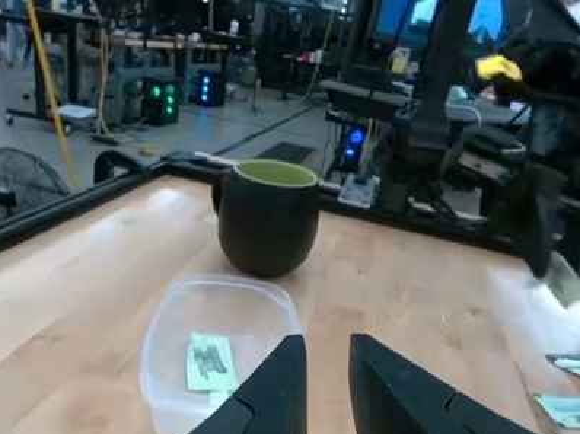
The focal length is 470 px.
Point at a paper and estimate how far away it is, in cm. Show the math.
Pixel: (210, 366)
Opposite edges: (187, 362), (232, 362)
Span in pixels = 232 - 187 = 45 px
Physical span ~ 3.3 cm
Distance from the camera = focal length * physical span / span in pixels = 470 * 3.3 / 45 = 34.5 cm
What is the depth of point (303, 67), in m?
4.782
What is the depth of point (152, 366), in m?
0.341
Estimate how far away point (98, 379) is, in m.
0.319
